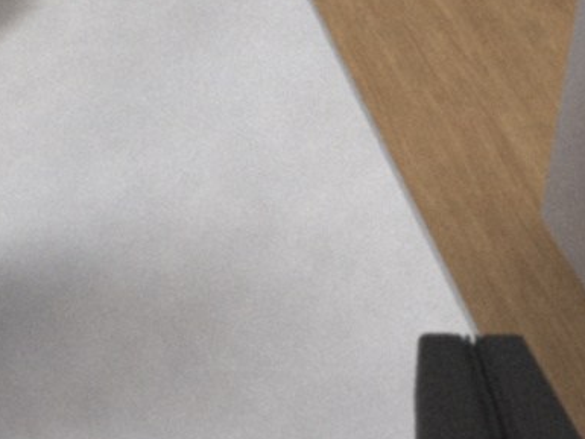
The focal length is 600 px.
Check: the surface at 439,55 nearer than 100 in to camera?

yes

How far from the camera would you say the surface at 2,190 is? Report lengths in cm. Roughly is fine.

The surface at 2,190 sits about 23 cm away.

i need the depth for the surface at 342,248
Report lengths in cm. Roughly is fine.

Its depth is about 18 cm.

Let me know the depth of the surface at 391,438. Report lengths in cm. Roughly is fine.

It's roughly 15 cm from the lens.

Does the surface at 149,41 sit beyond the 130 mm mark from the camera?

yes

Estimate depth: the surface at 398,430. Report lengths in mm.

150 mm.

